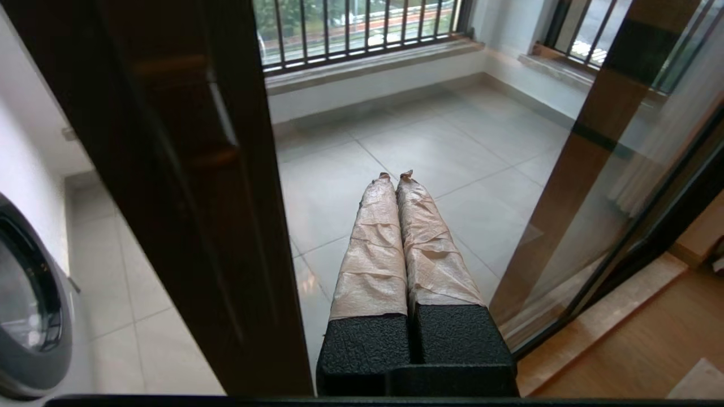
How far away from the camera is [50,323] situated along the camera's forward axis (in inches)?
34.60

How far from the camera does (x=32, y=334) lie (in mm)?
819

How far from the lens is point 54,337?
87.5 cm
